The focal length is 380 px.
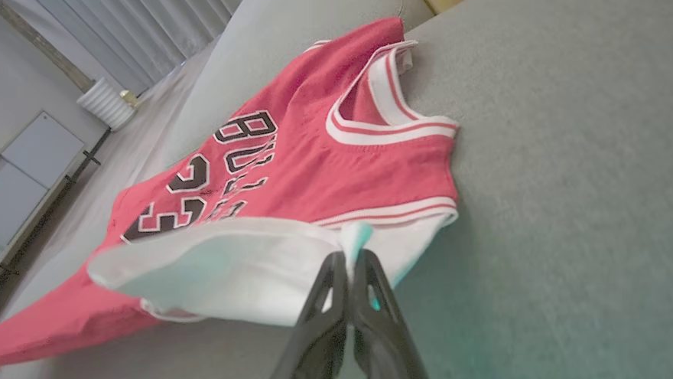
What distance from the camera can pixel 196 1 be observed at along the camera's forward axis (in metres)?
3.621

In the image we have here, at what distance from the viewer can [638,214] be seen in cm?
15.0

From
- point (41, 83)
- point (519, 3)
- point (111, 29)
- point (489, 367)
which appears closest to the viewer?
point (489, 367)

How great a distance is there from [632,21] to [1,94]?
3.725m

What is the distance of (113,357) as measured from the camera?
0.281 m

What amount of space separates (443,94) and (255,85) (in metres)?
0.452

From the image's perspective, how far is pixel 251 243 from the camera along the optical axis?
0.487 feet

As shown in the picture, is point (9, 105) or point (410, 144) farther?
point (9, 105)

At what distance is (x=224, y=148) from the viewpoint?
36.6 centimetres

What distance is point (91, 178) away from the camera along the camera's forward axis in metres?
2.746

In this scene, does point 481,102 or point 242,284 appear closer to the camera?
point 242,284

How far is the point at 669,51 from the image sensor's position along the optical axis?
0.643ft

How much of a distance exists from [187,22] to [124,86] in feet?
3.267

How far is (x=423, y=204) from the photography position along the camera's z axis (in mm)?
193

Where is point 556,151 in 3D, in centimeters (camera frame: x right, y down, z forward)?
(11.2, -1.9, 19.0)

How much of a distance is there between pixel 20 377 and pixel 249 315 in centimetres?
38.0

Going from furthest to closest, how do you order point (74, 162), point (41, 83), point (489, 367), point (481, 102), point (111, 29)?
point (111, 29) > point (41, 83) > point (74, 162) > point (481, 102) > point (489, 367)

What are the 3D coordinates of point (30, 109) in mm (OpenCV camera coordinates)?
(-2347, -613, 2964)

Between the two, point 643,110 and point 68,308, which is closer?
point 643,110

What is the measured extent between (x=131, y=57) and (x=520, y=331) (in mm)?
4487

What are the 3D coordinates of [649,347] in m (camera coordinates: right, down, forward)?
(0.110, 0.055, 0.121)

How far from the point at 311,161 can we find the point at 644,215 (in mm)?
183

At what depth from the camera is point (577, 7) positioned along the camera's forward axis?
0.870 feet
